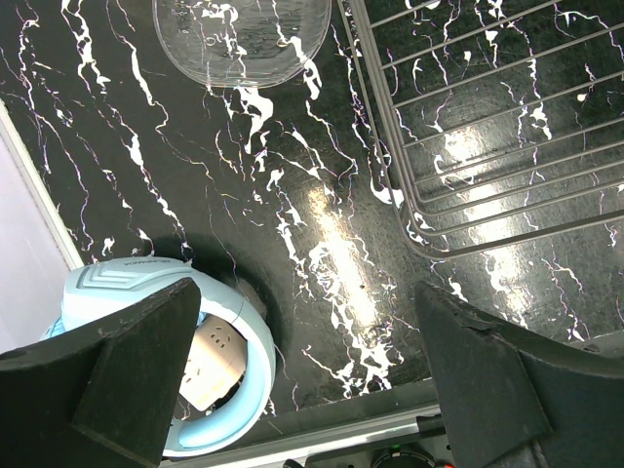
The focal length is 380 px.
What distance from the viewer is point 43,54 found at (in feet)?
1.142

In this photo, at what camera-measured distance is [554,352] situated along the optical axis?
3.10 inches

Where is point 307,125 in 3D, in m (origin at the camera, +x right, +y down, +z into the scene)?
(-0.005, -0.095, 0.322)

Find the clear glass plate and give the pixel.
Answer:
[241, 39]

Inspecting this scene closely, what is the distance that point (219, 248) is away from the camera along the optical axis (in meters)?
0.362

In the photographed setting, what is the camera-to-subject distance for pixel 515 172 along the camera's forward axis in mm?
291

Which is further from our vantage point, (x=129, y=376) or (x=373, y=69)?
(x=373, y=69)

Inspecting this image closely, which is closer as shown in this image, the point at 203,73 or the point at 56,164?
the point at 203,73

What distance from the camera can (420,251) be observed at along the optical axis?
0.327 meters

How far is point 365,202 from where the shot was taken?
0.328 m

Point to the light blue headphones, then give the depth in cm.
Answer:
(195, 370), 32.9 cm

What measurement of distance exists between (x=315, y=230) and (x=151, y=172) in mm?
164

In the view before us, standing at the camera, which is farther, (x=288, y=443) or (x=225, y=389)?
(x=288, y=443)

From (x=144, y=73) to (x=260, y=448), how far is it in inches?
15.61

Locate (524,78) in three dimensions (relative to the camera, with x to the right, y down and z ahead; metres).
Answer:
(0.160, -0.121, 0.286)

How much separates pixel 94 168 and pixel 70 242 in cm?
8.5

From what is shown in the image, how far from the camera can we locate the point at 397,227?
0.329 meters

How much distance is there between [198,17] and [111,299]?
0.241 meters

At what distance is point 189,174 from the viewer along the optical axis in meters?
0.350
